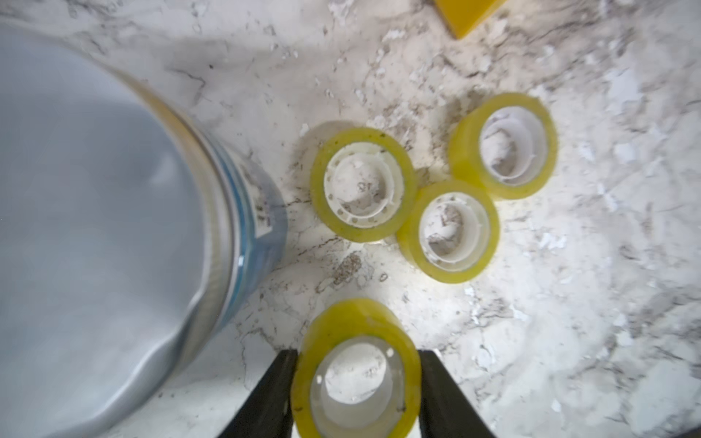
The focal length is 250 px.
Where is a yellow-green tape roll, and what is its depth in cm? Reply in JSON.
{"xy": [502, 149], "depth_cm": 13.5}
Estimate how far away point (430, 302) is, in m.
0.133
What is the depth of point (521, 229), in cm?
13.8
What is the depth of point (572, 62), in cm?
13.8
